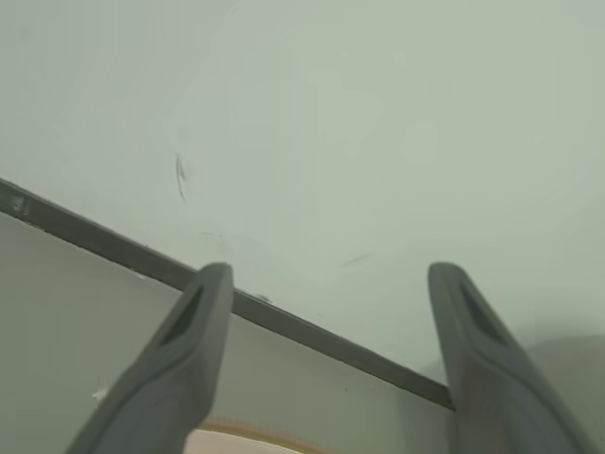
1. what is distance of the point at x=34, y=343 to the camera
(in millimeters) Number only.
565
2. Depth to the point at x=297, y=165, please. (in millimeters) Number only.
596
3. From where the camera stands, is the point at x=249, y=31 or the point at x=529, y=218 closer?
point at x=249, y=31
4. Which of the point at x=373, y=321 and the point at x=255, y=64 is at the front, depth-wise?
point at x=255, y=64
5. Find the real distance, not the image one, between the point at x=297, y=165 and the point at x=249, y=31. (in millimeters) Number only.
164
